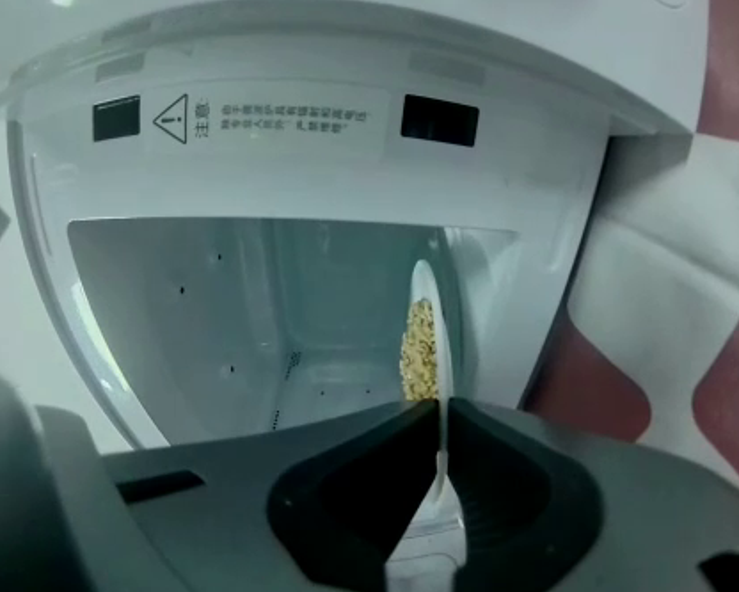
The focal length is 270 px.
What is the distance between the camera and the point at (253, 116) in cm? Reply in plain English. 6.9 cm.
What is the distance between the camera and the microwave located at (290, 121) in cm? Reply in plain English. 7.0 cm.
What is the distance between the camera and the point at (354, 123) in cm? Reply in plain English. 7.0 cm.
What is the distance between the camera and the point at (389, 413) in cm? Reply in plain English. 9.3 cm.
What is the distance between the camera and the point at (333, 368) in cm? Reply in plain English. 42.8 cm.
